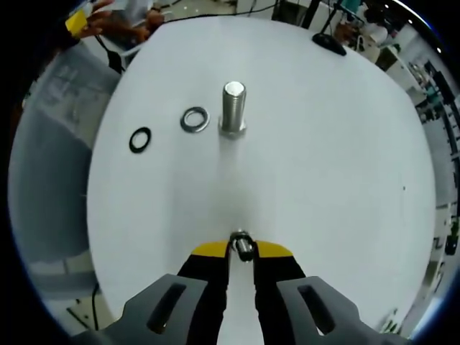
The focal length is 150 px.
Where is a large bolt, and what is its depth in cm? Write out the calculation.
Position in the image: (233, 108)
Edges: (222, 107), (244, 108)
Size in the image = √((244 − 222)² + (108 − 107)²) = 22 px
Physical size ≈ 1.8 cm
Distance = focal length × physical size / size in the image = 150 × 1.8 / 22 = 12.3 cm
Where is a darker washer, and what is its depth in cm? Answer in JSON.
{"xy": [140, 140], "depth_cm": 15.6}
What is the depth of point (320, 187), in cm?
15.6
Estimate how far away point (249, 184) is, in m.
0.15
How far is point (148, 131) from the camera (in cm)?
15.8
